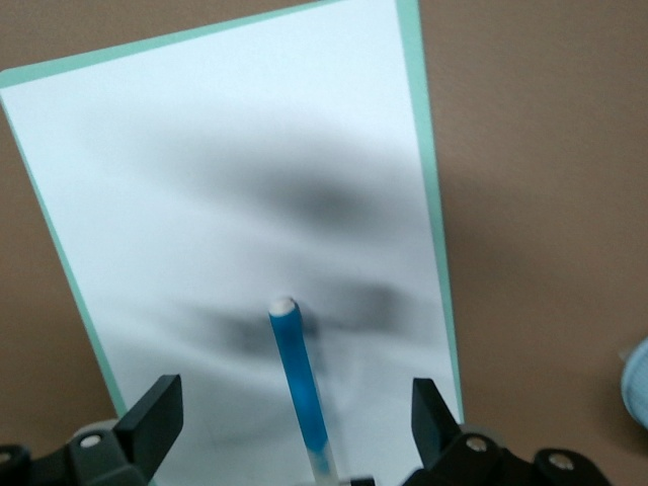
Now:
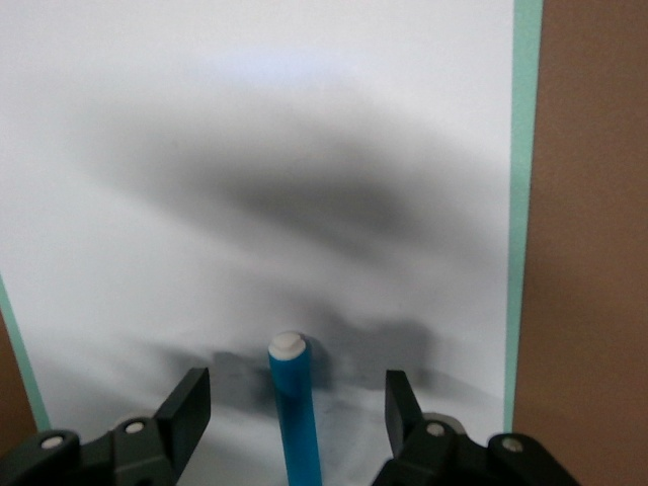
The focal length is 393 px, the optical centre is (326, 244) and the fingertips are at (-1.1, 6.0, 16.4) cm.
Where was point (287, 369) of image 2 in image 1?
[283, 325]
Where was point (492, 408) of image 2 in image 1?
[439, 344]
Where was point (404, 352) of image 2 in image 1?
[371, 305]
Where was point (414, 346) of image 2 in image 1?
[378, 301]
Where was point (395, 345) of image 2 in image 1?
[363, 300]
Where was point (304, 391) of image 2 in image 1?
[299, 345]
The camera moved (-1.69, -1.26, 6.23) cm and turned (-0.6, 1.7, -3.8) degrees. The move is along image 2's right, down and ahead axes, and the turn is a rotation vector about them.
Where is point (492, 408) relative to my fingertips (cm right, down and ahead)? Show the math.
Match in image 1: (439, 344)
Lens distortion: small
With the camera's turn undone = (439, 344) rotated by (0.6, -1.7, 3.8) degrees = (420, 346)
Parallax in x = 420 - 492 = -72 px
Pixels from centre = 420 - 326 = 94 px
Depth = (focal length * move right - pixels from centre * move ahead) / parallax = (393 * (-1.69) - 94 * 6.23) / (-72) = (-664.17 - 585.62) / (-72) = -1249.79 / (-72) = 17.4 cm
Right of the camera = (x - centre x) * depth / focal length = (492 - 326) * 17.4 / 393 = 7.3 cm
Down from the camera = (y - centre y) * depth / focal length = (408 - 244) * 17.4 / 393 = 7.3 cm
From the fingertips = (right, down, depth) - fingertips = (7.3, 7.3, 17.4) - (-1.1, 6.0, 16.4) = (8.4, 1.3, 1.0) cm
Would the fingertips close on that exact spot? no
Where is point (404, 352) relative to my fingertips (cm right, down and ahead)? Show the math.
Match in image 1: (371, 305)
Lens distortion: small
With the camera's turn undone = (371, 305) rotated by (0.6, -1.7, 3.8) degrees = (355, 303)
Parallax in x = 355 - 404 = -49 px
Pixels from centre = 355 - 326 = 29 px
Depth = (focal length * move right - pixels from centre * move ahead) / parallax = (393 * (-1.69) - 29 * 6.23) / (-49) = (-664.17 - 180.67) / (-49) = -844.84 / (-49) = 17.2 cm
Right of the camera = (x - centre x) * depth / focal length = (404 - 326) * 17.2 / 393 = 3.4 cm
Down from the camera = (y - centre y) * depth / focal length = (352 - 244) * 17.2 / 393 = 4.7 cm
From the fingertips = (right, down, depth) - fingertips = (3.4, 4.7, 17.2) - (-1.1, 6.0, 16.4) = (4.5, -1.3, 0.8) cm
Would the fingertips close on that exact spot? maybe
